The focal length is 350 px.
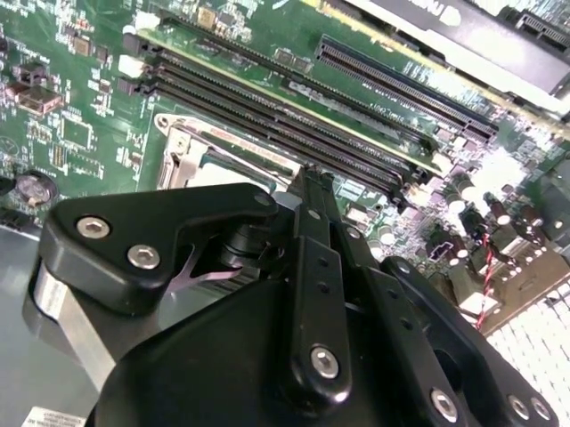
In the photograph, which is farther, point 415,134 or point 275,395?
point 415,134

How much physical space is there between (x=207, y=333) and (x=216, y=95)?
0.13 m

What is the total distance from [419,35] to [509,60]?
2.4 cm

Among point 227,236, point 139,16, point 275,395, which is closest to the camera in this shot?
point 275,395

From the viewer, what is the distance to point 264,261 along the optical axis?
111mm

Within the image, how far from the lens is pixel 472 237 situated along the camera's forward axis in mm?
186

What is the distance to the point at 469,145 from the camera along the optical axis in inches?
6.77

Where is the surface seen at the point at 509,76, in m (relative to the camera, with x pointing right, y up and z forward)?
(0.058, 0.035, 0.089)

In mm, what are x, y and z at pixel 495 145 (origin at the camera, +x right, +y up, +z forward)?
(104, 32, 171)

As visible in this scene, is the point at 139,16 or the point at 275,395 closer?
the point at 275,395

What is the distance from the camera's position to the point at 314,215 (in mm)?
126

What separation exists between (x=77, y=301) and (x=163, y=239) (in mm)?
20

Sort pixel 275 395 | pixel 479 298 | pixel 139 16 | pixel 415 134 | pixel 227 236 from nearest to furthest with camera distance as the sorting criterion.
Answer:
1. pixel 275 395
2. pixel 227 236
3. pixel 139 16
4. pixel 415 134
5. pixel 479 298

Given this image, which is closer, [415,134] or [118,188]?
[415,134]

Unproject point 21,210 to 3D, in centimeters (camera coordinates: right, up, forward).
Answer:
(-17.7, 0.1, 23.6)

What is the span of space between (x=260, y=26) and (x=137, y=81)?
0.198ft

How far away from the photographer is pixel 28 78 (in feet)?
0.56

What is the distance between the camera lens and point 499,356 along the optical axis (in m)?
0.09

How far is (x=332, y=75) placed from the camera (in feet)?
0.53

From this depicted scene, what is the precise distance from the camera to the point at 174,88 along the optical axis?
16.9cm

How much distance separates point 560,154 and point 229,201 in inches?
6.55

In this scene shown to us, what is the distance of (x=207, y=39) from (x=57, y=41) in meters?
0.08

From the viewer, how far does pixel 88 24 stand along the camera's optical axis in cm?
16.0
